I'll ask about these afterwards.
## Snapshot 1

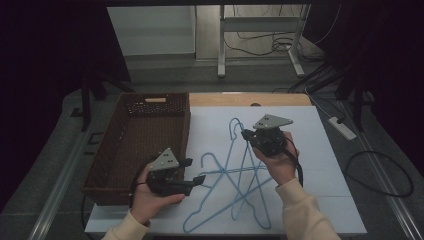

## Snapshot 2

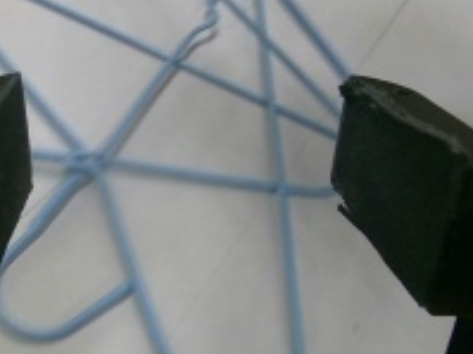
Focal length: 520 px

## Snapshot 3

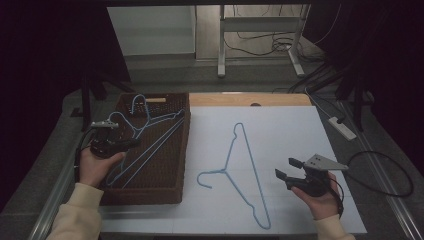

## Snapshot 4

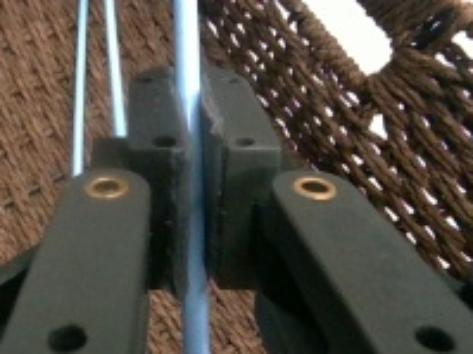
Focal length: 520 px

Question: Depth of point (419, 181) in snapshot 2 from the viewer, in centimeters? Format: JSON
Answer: {"result_cm": 9.1}

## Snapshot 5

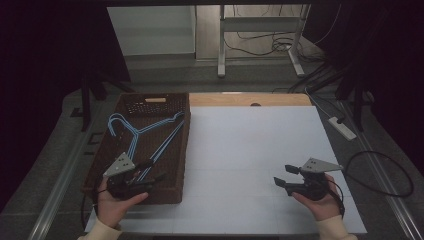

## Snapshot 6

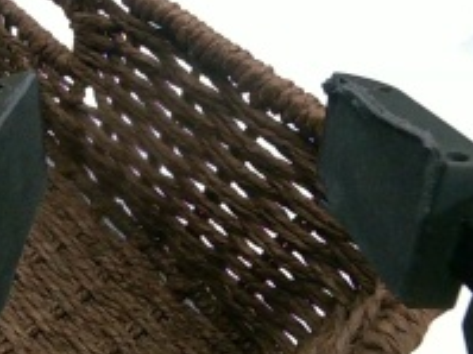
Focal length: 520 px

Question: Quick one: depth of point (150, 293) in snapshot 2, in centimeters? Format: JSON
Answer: {"result_cm": 24.0}

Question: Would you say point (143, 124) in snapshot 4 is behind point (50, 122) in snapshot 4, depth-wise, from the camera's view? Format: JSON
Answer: {"result": false}

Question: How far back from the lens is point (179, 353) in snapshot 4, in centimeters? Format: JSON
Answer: {"result_cm": 21.0}

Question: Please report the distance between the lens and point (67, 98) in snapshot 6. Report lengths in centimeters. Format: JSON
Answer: {"result_cm": 21.0}

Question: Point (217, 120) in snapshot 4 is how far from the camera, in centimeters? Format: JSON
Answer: {"result_cm": 9.5}

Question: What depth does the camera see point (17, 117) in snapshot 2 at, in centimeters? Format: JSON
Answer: {"result_cm": 9.9}

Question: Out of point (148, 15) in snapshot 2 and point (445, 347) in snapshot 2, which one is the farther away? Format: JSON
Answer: {"result": "point (148, 15) in snapshot 2"}

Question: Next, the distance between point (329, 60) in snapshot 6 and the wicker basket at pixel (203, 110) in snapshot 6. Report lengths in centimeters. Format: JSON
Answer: {"result_cm": 21.7}

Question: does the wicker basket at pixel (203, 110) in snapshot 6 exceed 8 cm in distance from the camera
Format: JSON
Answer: {"result": true}

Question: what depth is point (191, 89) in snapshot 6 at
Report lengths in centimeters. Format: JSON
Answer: {"result_cm": 17.0}

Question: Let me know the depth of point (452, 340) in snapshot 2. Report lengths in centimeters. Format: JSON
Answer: {"result_cm": 27.3}

